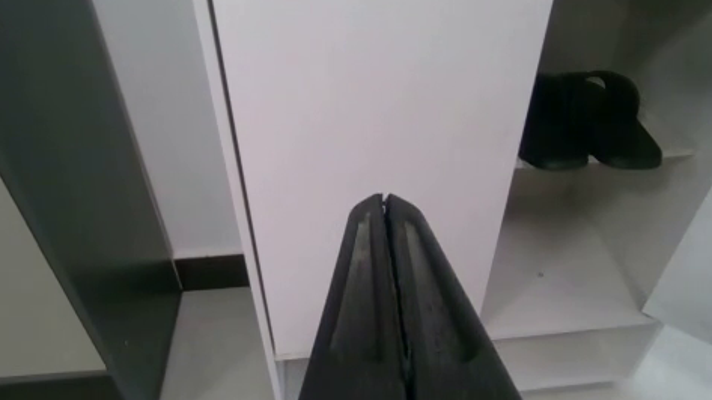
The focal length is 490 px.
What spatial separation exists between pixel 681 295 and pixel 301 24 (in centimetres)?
51.0

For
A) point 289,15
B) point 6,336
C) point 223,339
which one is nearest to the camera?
point 289,15

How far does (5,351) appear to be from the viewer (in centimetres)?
49.3

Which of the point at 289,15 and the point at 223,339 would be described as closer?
the point at 289,15

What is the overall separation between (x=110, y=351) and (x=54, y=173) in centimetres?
20.7

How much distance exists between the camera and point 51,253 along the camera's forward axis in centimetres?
43.3

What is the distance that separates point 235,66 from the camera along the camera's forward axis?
0.364 m

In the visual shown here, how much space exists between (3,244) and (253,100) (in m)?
0.260

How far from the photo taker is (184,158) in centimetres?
67.5

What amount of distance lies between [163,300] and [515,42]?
23.00 inches

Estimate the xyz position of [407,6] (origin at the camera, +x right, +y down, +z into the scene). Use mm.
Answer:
(35, -133, 349)

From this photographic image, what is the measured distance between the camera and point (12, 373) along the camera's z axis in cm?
51.4

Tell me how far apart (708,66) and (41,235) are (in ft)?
2.140

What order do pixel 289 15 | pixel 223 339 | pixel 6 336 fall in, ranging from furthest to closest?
1. pixel 223 339
2. pixel 6 336
3. pixel 289 15

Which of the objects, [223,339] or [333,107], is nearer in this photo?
[333,107]

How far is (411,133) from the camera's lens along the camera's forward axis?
1.331 feet

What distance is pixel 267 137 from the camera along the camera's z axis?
0.399m

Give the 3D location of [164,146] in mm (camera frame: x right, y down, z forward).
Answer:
(-257, -71, 661)

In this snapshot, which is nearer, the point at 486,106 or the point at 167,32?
the point at 486,106

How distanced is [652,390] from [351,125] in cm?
59.0

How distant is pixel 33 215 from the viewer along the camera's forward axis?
0.410 meters

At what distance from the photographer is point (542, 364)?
26.12 inches

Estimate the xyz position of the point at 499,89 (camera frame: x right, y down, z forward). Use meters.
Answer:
(0.111, -0.086, 0.391)
